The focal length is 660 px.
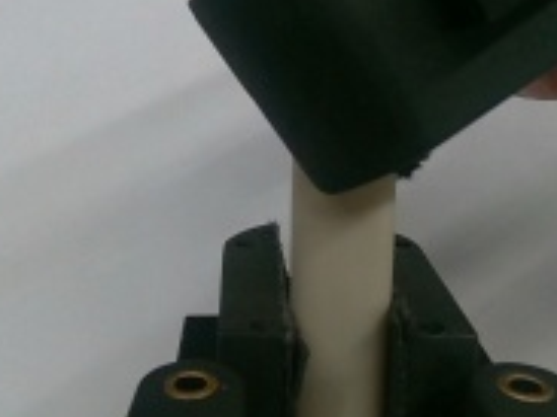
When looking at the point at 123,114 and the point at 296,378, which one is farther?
the point at 123,114

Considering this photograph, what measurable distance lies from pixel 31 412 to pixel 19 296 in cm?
4.3

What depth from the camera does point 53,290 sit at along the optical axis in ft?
0.70

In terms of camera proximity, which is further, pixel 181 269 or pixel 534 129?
pixel 534 129

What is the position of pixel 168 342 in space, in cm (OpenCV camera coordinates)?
(-3.4, 4.1, 20.0)

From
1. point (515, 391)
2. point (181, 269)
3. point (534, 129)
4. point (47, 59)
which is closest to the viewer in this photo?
point (515, 391)

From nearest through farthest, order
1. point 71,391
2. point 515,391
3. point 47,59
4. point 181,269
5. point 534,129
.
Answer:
1. point 515,391
2. point 71,391
3. point 181,269
4. point 534,129
5. point 47,59

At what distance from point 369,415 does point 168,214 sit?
0.531ft

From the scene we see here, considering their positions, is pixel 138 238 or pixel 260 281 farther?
pixel 138 238

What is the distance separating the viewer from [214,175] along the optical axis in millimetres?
246

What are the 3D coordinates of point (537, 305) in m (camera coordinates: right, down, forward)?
(0.079, 0.030, 0.203)

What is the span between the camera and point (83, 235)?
0.753ft

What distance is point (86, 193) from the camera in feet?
0.80

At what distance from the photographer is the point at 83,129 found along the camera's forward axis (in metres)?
0.27

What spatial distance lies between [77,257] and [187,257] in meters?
0.04

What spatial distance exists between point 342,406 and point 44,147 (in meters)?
0.21

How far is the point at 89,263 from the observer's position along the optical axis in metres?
0.22

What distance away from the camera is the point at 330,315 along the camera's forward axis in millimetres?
82

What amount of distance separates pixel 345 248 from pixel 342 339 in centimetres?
1.1

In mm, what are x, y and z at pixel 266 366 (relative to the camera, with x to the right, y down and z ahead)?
(-2, 19, 78)

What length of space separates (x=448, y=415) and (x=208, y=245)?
0.15 meters

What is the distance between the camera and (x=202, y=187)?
0.24m

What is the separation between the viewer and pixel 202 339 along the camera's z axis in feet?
0.29
